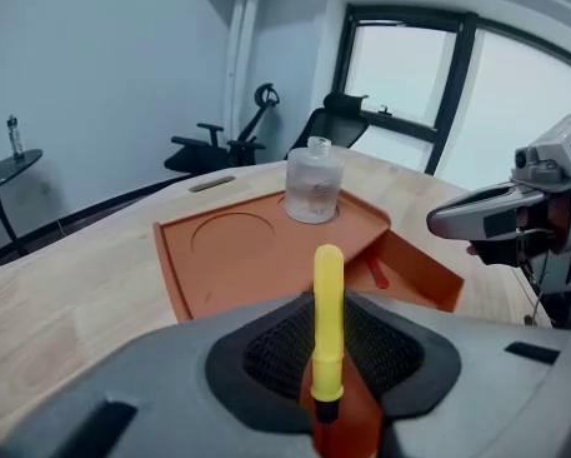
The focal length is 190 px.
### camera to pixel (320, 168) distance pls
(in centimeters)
Roughly 17.5 cm from the viewpoint.

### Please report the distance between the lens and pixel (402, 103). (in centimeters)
The depth is 98.4 cm.

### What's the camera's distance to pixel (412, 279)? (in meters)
Approximately 0.219 m.

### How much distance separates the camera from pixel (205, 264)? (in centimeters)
I'd estimate 16.0 cm.

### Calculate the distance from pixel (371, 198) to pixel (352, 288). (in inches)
Best guess: 11.4 in.

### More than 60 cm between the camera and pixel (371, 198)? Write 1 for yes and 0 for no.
0

